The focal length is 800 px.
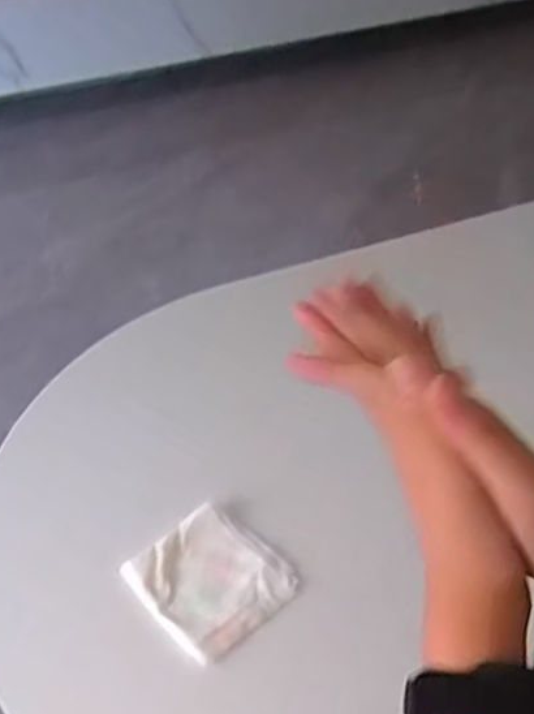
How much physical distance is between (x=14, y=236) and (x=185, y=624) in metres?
1.53

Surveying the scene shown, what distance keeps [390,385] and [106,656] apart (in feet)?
1.13

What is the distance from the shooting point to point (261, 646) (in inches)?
22.94

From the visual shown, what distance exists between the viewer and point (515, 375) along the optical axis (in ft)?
2.60

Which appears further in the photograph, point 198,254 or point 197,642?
point 198,254

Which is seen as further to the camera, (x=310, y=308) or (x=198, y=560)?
(x=198, y=560)

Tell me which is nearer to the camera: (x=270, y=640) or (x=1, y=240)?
(x=270, y=640)

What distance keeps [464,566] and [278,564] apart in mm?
303

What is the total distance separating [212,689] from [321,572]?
112 mm

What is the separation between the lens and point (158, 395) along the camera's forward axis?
889 mm

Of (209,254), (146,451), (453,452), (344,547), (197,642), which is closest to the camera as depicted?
(453,452)

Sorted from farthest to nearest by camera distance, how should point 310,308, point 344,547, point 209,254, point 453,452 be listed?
point 209,254, point 344,547, point 310,308, point 453,452

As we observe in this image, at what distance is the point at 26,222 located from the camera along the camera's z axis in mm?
1942

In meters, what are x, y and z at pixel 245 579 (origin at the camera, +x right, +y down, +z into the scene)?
(-0.015, 0.163, 0.612)

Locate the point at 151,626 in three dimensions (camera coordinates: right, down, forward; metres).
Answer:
(-0.081, 0.190, 0.596)

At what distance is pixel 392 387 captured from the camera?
35.1 centimetres

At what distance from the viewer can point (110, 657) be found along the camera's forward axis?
58.3cm

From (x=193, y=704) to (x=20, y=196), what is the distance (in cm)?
159.9

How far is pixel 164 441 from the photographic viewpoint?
881 millimetres

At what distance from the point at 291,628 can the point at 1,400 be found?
0.89 metres

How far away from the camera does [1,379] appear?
1386mm

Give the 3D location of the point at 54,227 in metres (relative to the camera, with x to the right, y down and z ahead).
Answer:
(-0.519, -0.317, 1.972)

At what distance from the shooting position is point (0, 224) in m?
1.93
